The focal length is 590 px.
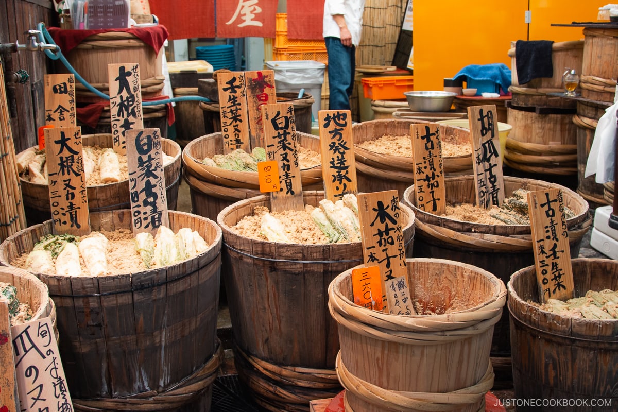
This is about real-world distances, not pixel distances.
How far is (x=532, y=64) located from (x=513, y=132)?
0.85m

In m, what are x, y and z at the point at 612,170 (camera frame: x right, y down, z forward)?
(2.41, -0.28, 4.66)

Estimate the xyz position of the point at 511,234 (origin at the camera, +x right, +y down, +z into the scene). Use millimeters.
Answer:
(1085, 153, 3133)

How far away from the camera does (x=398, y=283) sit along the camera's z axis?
2.70 meters

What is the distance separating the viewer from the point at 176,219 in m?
3.37

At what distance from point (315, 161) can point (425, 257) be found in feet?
3.97

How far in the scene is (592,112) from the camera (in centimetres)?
547

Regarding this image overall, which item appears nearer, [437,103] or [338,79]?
[437,103]

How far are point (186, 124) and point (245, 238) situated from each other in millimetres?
4124

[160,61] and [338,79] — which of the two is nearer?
[160,61]

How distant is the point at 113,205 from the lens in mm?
3465

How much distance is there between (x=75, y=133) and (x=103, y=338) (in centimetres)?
116

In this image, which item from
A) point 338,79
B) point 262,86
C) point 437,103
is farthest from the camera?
point 338,79

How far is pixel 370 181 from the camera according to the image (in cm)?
425

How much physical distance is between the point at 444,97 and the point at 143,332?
5083mm

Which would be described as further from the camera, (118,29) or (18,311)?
(118,29)

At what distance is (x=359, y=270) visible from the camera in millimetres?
2561

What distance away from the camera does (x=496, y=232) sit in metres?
3.13

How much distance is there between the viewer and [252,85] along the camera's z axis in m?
4.49

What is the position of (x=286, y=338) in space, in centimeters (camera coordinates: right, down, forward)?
(-12, 68, 304)

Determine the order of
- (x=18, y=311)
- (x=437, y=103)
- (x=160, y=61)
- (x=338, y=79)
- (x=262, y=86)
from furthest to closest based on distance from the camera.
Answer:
1. (x=338, y=79)
2. (x=437, y=103)
3. (x=160, y=61)
4. (x=262, y=86)
5. (x=18, y=311)

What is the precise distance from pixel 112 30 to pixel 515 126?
14.4 ft

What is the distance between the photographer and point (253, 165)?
416 centimetres
